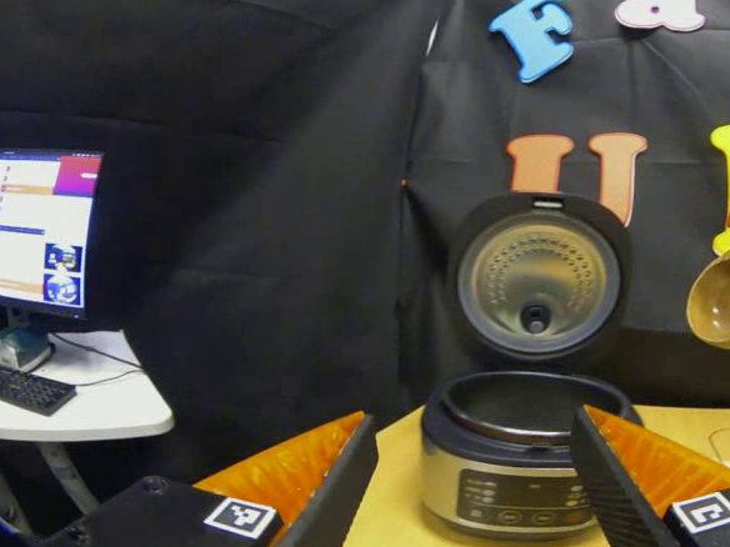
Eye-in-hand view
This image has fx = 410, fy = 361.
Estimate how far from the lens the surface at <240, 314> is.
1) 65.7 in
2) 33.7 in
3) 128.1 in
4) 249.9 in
2
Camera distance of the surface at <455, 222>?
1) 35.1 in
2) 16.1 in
1
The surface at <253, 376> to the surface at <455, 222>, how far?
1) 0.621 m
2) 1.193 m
1
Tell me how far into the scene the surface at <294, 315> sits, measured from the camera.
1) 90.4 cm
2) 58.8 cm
1
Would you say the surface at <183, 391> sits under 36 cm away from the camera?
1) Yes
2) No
2
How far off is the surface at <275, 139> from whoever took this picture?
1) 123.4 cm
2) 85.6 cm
2
